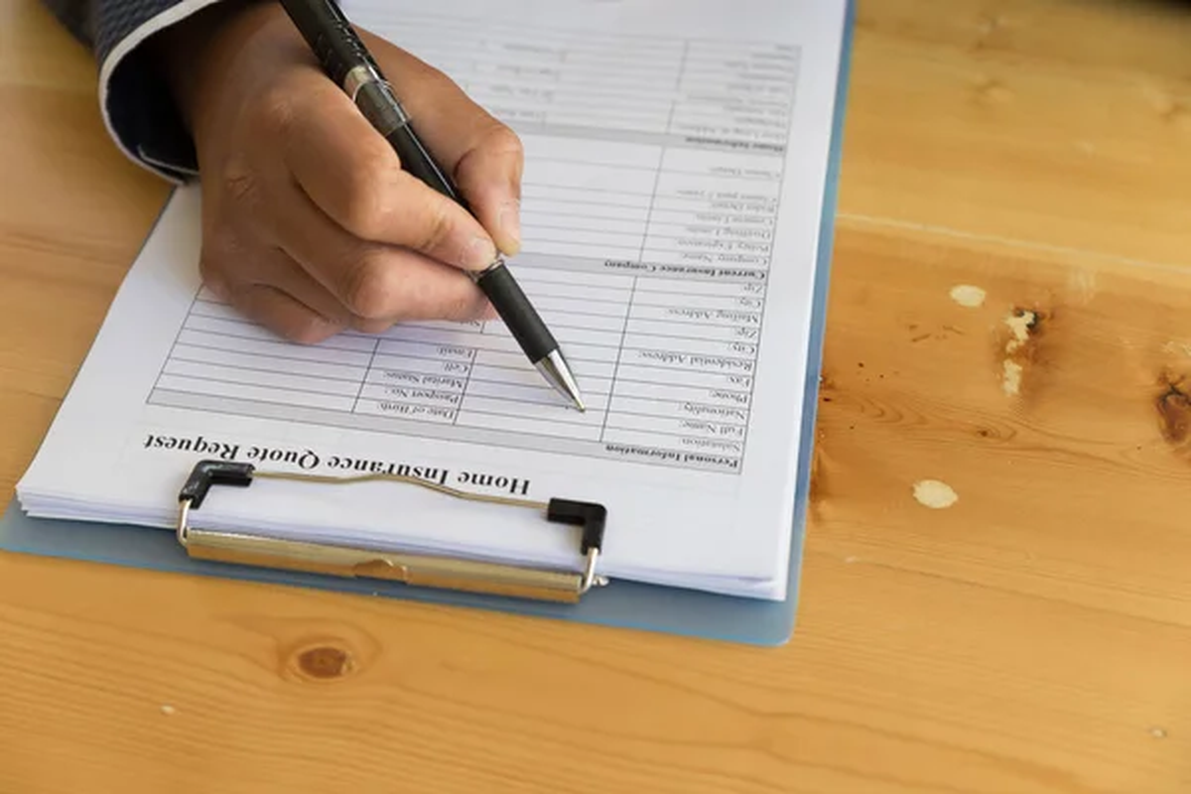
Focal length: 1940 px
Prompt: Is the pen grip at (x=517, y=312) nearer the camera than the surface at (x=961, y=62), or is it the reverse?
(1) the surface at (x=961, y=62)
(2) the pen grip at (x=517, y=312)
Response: (2)

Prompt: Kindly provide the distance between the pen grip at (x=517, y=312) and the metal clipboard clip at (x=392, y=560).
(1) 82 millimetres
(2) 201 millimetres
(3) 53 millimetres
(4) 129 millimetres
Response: (1)

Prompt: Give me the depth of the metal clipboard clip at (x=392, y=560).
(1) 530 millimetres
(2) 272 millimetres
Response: (1)

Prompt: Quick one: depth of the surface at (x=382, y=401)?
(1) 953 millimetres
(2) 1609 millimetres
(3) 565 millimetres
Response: (3)

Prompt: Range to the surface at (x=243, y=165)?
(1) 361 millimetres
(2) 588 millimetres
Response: (2)

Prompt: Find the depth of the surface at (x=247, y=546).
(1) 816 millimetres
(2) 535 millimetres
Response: (2)

